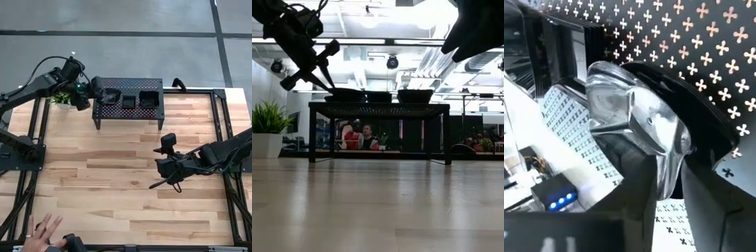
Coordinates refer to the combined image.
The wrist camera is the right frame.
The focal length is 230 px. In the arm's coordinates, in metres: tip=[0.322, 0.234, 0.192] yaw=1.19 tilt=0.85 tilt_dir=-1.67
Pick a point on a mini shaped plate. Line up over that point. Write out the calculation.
Mini shaped plate: at (636, 115)
Going straight down, the gripper lands at: (698, 150)
Error right in the image ≈ -0.030 m
Error up in the image ≈ 0.016 m
Image right, in the arm's axes = (cos(yaw), sin(yaw)) = (cos(1.19), sin(1.19)) = (0.372, 0.928)
Image up, in the arm's axes = (-sin(yaw), cos(yaw)) = (-0.928, 0.372)
Move = error right * image right + error up * image up = -0.030 * (0.372, 0.928) + 0.016 * (-0.928, 0.372) = (-0.026, -0.022) m
New position = tip + move = (0.322, 0.234) + (-0.026, -0.022) = (0.296, 0.212) m
Distance to move = sqrt((-0.026)^2 + (-0.022)^2) = 0.034 m
Already lined up (within 0.02 m)? 0.034 >= 0.02, so no
